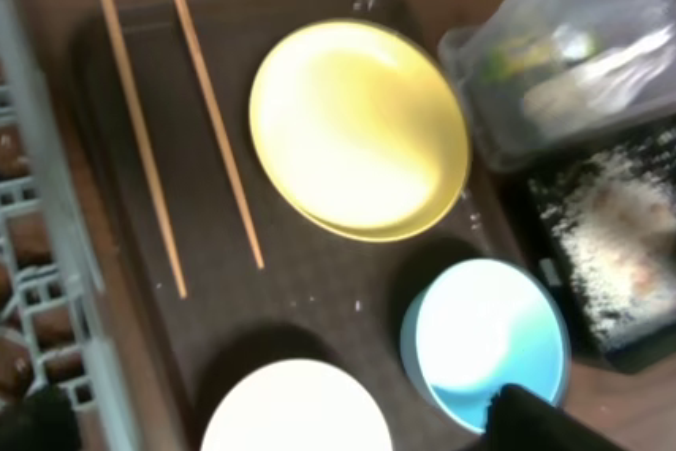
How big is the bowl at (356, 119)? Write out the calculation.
Actual size: about 18.5 cm
Edge pixels: (307, 27), (411, 235)
Apparent size = sqrt((411 - 307)^2 + (235 - 27)^2) = 233 px
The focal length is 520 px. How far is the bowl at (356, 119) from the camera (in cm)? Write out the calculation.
Depth = focal length * actual size / apparent size = 520 * 18.5 / 233 = 41.3 cm
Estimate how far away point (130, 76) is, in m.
0.37
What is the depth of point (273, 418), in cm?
33.9
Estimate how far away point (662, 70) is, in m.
0.50
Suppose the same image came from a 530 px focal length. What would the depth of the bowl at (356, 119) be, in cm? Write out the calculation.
Depth = focal length * actual size / apparent size = 530 * 18.5 / 233 = 42.1 cm
